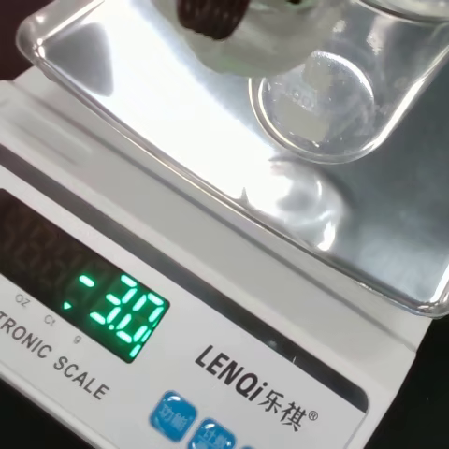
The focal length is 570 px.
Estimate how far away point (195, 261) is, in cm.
20.4
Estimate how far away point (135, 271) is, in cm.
20.5
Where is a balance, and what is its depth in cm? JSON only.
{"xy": [215, 285], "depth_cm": 20.2}
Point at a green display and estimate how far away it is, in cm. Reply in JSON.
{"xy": [67, 276], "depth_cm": 20.6}
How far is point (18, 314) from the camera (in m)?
0.204
